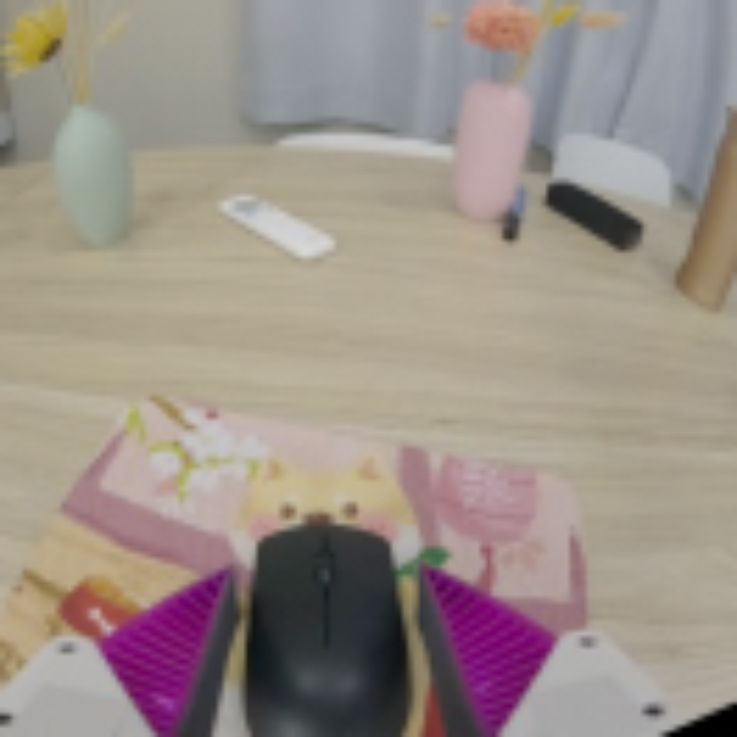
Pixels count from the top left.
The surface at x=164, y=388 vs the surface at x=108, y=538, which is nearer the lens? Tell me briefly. the surface at x=108, y=538
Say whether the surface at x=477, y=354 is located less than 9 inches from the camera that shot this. No
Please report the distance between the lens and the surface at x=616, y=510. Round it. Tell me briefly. Close to 9 inches.
